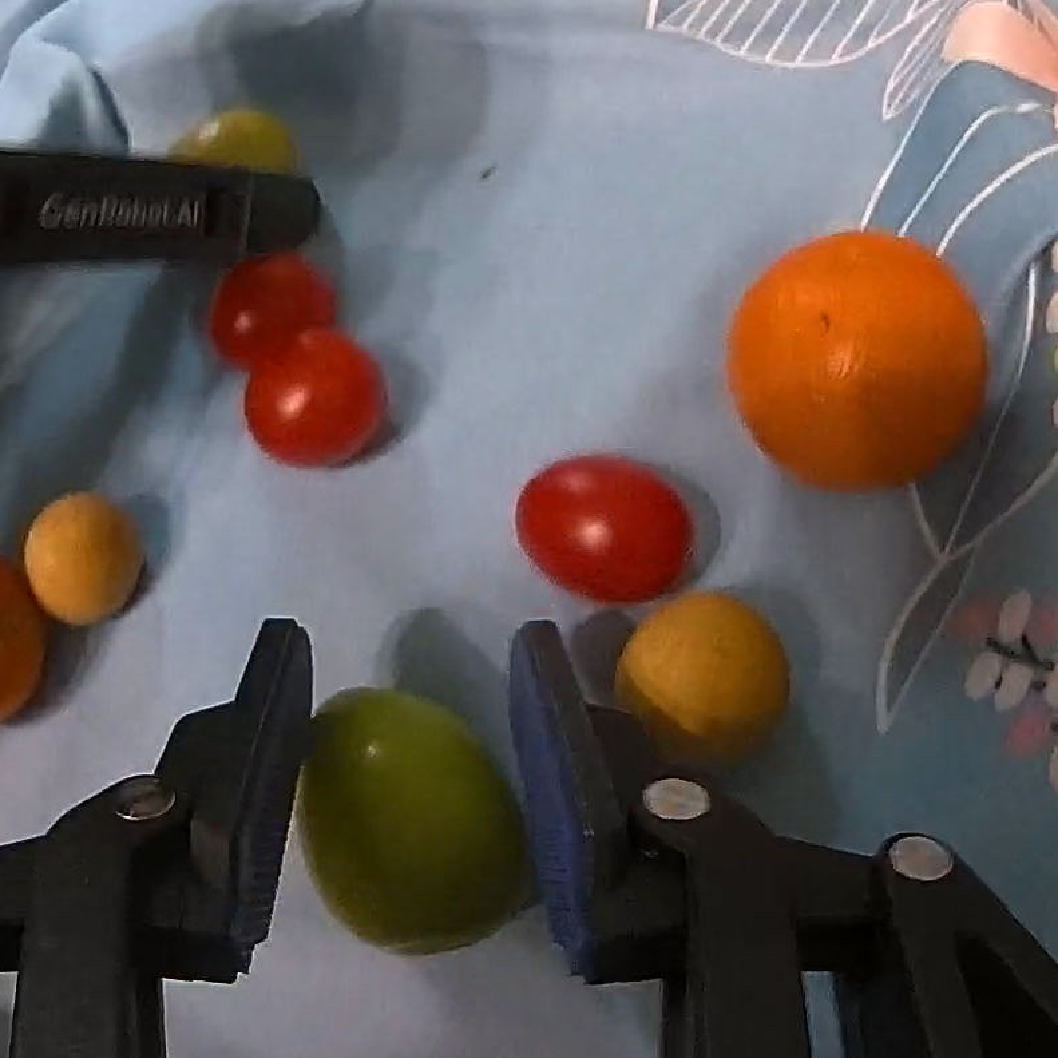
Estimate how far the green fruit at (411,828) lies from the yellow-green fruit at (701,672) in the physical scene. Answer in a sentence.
Taking depth into account, the yellow-green fruit at (701,672) and the green fruit at (411,828) are 4.5cm apart.
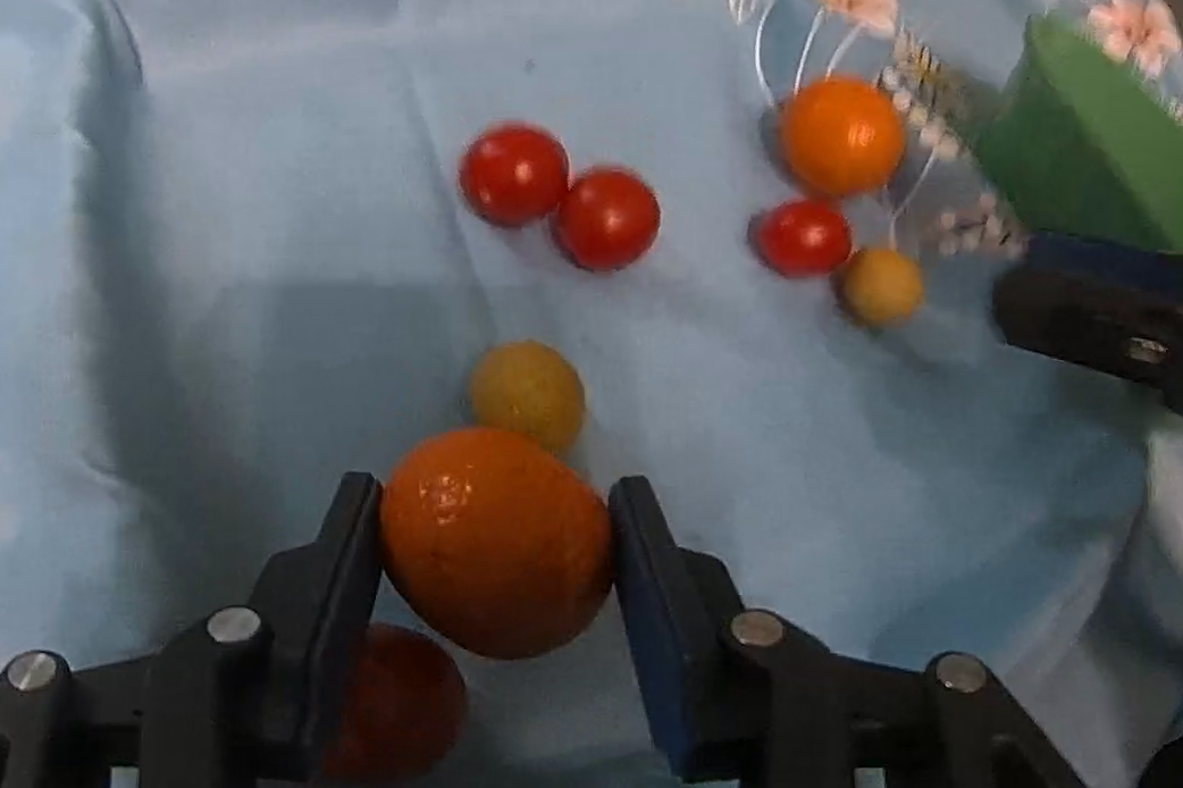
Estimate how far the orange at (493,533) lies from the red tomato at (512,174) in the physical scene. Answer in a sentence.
Taking depth into account, the red tomato at (512,174) and the orange at (493,533) are 10.6cm apart.
